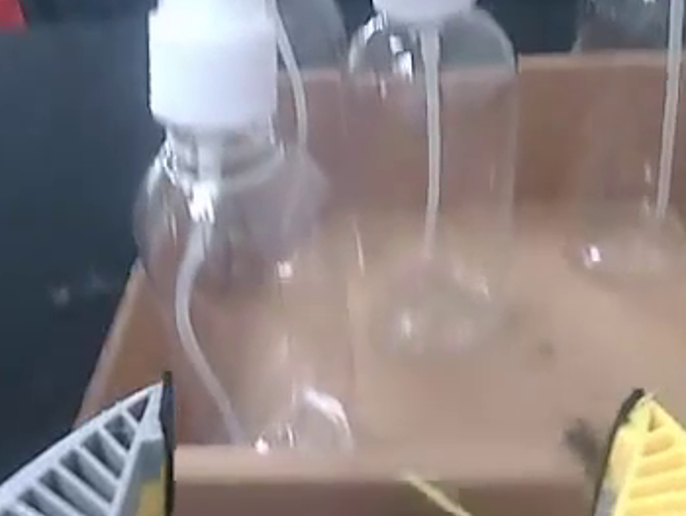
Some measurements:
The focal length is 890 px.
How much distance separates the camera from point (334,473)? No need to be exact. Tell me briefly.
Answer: Estimated at 168 millimeters.
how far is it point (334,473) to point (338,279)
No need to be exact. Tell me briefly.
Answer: Just about 110 millimeters.
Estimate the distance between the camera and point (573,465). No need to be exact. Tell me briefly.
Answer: Roughly 164 millimeters.
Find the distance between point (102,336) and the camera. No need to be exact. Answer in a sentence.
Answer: That's 278 millimeters.
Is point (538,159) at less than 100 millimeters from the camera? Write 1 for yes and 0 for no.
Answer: 0
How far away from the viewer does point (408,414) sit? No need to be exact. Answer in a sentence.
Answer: That's 240 millimeters.
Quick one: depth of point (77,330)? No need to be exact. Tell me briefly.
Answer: Depth: 282 millimeters.
